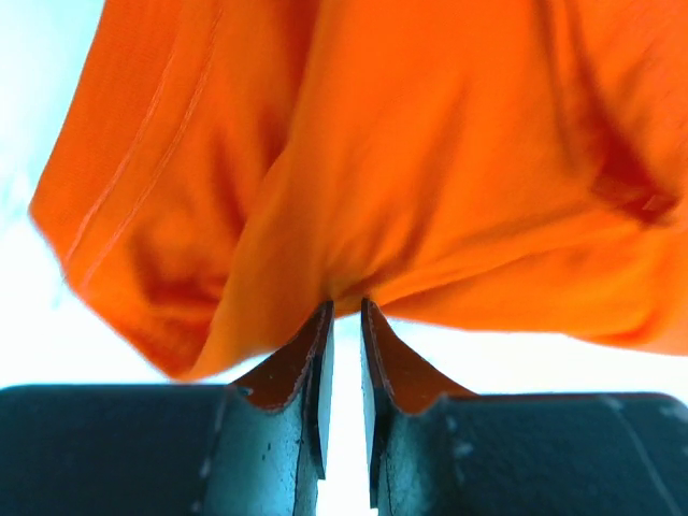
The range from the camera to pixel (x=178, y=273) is 5 inches.
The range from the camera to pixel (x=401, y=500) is 3 inches.
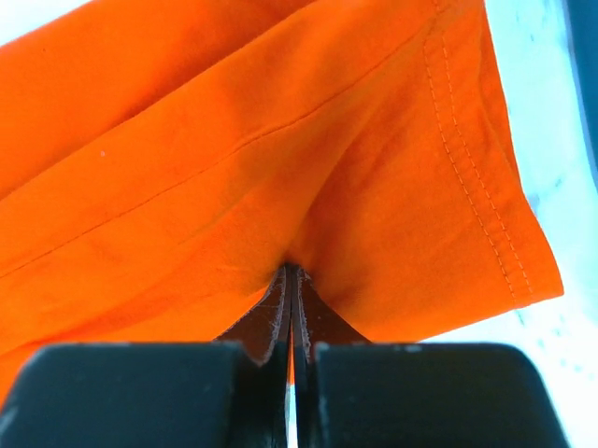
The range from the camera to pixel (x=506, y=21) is 5 inches.
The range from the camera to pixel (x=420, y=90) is 5 inches.
